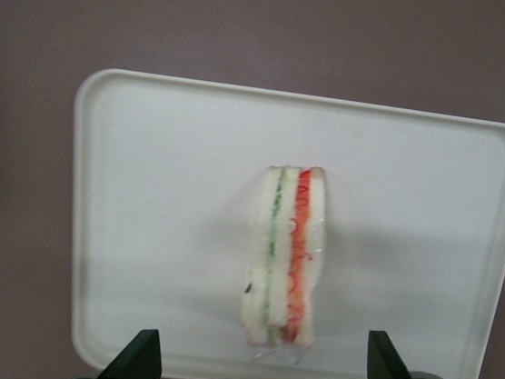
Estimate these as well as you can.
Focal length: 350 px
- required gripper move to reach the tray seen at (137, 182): Left 4.8 inches, up 2.5 inches and forward 6.1 inches
